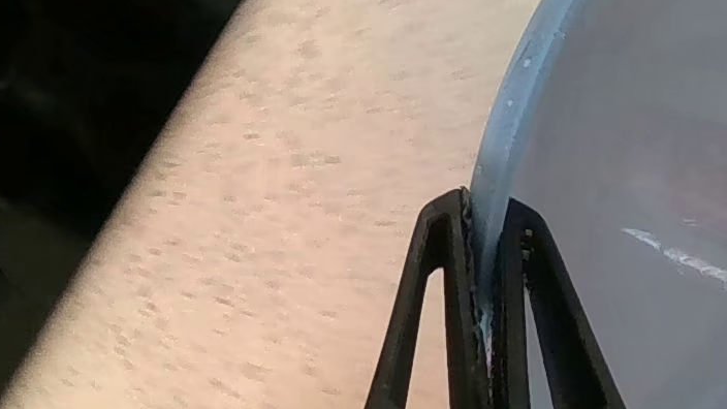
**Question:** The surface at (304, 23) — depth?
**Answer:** 24.7 centimeters

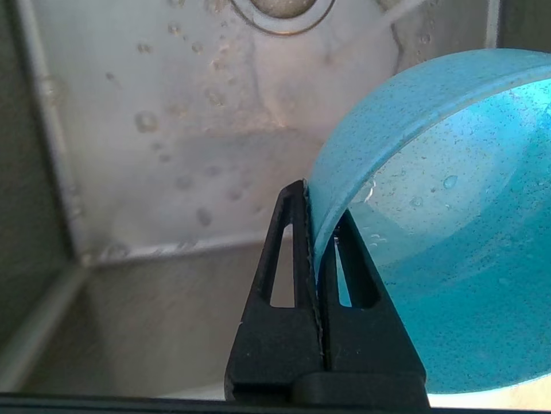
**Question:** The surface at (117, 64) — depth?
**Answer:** 35.1 centimeters

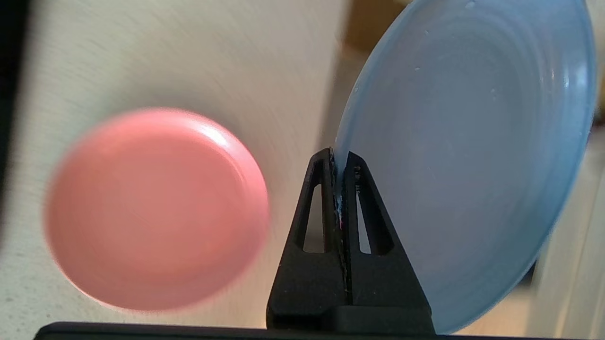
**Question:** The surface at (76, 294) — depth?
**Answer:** 30.1 centimeters

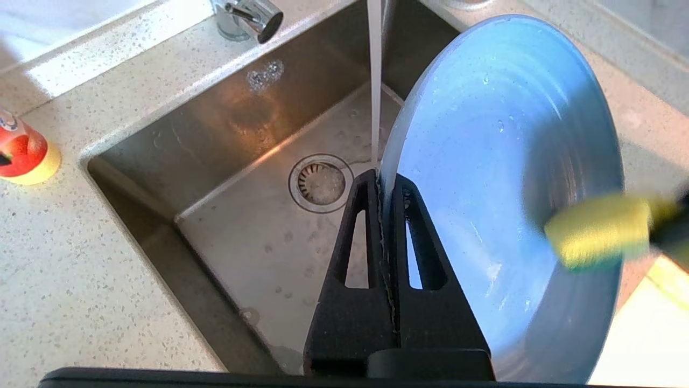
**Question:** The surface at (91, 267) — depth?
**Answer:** 34.1 centimeters

